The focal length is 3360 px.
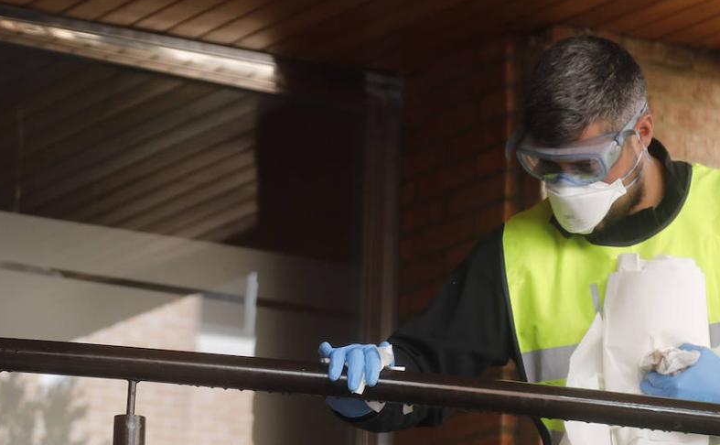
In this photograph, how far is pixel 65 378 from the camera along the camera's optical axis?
12393 mm

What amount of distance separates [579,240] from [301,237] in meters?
6.23

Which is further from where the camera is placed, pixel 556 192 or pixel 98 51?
pixel 98 51

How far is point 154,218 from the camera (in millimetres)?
12919

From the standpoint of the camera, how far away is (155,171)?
13031mm

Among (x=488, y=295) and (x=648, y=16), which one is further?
(x=648, y=16)

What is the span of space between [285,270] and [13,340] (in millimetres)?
7927

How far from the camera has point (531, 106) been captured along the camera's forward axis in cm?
700

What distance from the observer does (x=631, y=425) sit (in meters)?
5.53

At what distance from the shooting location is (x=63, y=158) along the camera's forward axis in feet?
41.7

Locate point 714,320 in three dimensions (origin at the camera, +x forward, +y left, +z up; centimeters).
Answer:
(682, -72, -20)

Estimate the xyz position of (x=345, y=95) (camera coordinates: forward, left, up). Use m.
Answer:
(13.49, 0.06, 0.51)

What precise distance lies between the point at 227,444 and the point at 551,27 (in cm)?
203

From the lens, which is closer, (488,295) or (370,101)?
(488,295)

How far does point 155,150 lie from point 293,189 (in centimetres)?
67

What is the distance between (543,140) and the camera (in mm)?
6993

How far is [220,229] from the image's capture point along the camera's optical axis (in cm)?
1316

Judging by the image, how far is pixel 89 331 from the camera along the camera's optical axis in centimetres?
1247

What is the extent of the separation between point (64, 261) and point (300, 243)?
1.24 m

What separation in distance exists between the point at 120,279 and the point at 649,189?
224 inches

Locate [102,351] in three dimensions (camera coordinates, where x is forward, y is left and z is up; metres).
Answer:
(5.34, 0.41, -0.20)
